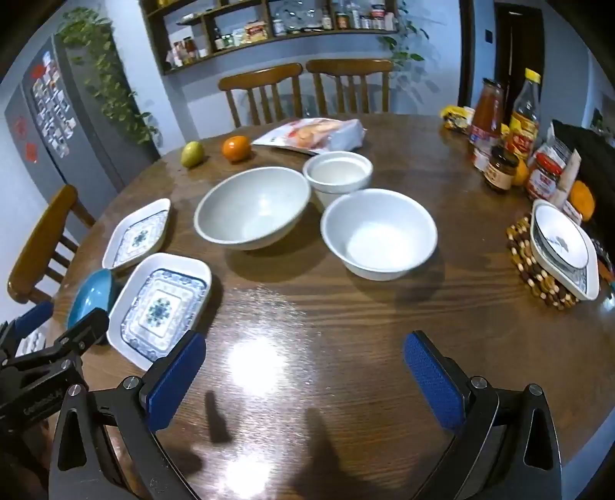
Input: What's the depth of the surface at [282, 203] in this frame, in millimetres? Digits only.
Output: 309
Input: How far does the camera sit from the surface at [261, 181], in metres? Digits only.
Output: 0.311
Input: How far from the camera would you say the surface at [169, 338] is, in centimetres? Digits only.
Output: 22.8
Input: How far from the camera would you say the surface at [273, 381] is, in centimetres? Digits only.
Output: 19.3
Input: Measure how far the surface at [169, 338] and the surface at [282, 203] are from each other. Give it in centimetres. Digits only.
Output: 22.2
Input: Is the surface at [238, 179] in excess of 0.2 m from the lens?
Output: yes
